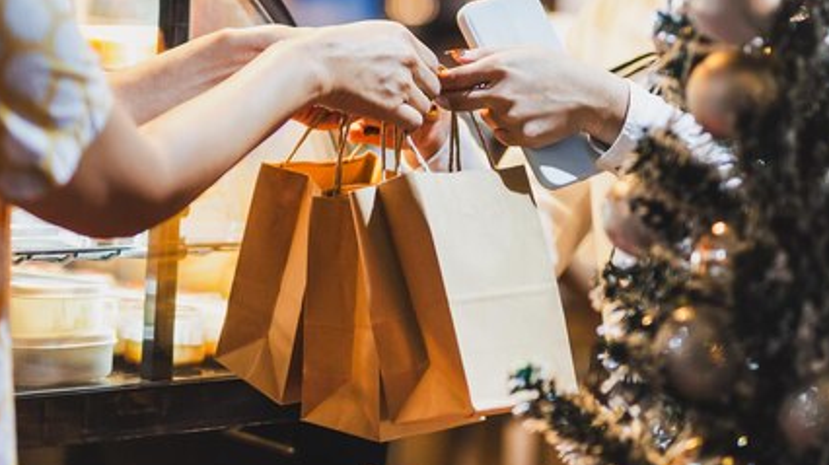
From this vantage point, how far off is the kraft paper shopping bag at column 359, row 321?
1.71 metres

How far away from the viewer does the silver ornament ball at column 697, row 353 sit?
1.39 metres

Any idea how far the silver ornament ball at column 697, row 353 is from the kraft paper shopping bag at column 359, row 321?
0.38 metres

